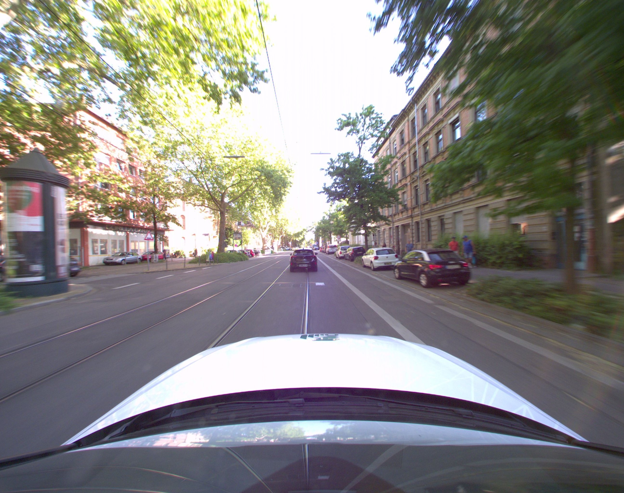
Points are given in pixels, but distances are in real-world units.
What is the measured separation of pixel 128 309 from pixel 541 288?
34.1 ft

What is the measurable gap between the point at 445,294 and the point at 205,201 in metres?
29.5

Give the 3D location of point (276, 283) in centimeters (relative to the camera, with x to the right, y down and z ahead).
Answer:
(-169, 162, 993)

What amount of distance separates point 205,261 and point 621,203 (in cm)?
2807

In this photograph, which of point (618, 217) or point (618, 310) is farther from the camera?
point (618, 217)

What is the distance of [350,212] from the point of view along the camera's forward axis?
716 inches

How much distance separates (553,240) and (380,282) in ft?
26.5

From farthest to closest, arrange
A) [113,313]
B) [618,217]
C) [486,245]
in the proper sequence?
[486,245], [618,217], [113,313]

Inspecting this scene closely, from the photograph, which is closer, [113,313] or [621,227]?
[113,313]

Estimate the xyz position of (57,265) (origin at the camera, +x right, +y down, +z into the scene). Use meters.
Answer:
(-9.60, 0.74, 8.67)

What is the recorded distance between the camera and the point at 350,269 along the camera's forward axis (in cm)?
1634

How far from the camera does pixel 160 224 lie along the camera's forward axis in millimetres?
34339

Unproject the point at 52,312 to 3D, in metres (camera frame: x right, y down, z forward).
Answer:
(-7.14, 1.81, 6.32)

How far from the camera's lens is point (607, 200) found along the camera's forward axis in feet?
27.9

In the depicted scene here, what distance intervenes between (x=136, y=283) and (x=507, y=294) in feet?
48.7

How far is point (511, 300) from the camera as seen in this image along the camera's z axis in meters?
5.54

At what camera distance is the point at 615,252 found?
851 cm

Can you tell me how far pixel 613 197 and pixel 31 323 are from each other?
1793 cm

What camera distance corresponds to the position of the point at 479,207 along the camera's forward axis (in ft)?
49.2

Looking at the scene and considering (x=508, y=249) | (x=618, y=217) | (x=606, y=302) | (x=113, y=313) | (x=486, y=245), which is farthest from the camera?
(x=486, y=245)

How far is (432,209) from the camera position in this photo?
19.9 meters

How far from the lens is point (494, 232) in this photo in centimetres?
1274

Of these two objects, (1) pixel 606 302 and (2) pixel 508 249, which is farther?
(2) pixel 508 249
